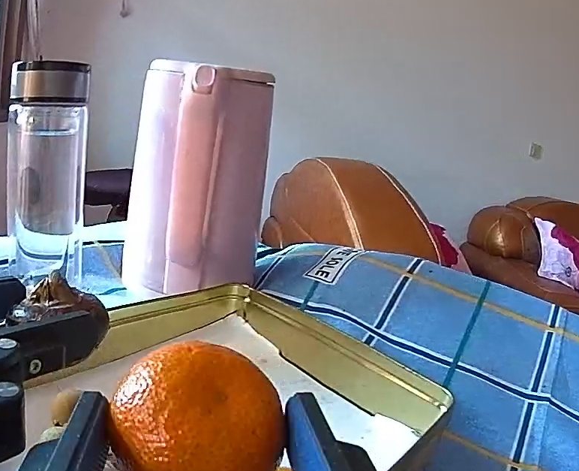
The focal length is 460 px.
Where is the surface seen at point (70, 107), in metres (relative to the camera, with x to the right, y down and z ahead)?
(-0.158, -0.100, 0.307)

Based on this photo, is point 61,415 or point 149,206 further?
point 149,206

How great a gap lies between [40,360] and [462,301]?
0.377 meters

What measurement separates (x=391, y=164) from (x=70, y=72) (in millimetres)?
2397

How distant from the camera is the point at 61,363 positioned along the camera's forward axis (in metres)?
0.138

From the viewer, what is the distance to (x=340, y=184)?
141.5cm

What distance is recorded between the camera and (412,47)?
7.864ft

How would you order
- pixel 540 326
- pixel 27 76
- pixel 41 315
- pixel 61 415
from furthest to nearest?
pixel 540 326
pixel 27 76
pixel 61 415
pixel 41 315

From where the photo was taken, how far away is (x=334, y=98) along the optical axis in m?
2.434

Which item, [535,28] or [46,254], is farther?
[535,28]

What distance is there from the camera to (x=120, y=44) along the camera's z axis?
2.223 metres

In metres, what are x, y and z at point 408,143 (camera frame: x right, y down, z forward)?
(0.687, -0.521, 2.536)

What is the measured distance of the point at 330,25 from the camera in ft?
7.634

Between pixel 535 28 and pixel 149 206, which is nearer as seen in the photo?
pixel 149 206

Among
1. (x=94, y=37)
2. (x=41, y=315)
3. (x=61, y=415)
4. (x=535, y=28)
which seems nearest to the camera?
(x=41, y=315)

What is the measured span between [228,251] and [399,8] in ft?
7.915

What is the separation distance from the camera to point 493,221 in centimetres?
245.8

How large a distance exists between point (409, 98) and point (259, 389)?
8.518ft

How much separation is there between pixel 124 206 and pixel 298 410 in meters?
1.971

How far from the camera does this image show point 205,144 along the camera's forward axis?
0.328 m

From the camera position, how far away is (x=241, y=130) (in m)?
0.390

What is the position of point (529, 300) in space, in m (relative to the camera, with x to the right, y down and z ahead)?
(0.239, 0.056, 0.407)

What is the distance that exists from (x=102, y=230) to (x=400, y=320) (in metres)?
0.351
